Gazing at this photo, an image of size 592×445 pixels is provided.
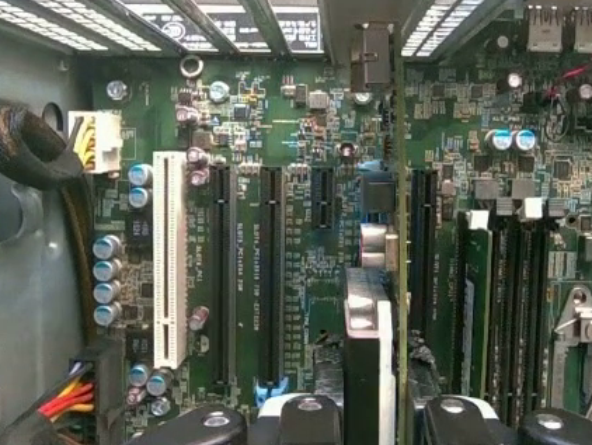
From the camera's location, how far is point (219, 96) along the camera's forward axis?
22.5 centimetres

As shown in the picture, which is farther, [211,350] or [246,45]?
[211,350]

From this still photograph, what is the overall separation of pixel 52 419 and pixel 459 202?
0.556ft

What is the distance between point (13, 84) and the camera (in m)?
0.189

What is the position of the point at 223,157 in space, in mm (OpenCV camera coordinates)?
(-29, -27, 229)

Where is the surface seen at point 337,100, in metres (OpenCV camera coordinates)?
(0.017, -0.050, 0.223)

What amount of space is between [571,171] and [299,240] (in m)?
0.116

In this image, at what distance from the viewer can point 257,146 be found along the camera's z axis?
22.8 centimetres

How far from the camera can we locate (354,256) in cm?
23.0

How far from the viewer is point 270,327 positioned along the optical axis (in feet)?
0.767

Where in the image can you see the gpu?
(368, 331)

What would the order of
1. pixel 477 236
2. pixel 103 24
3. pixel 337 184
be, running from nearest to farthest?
pixel 103 24 < pixel 477 236 < pixel 337 184

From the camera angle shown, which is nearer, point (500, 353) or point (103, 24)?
point (103, 24)

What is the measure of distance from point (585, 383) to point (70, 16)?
23.5cm

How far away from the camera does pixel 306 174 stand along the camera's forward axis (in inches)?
8.95

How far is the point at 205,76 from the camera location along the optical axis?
0.741 ft

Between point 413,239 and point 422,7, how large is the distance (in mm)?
110

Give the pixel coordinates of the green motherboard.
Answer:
[316, 128]

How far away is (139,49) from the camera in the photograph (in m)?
0.213
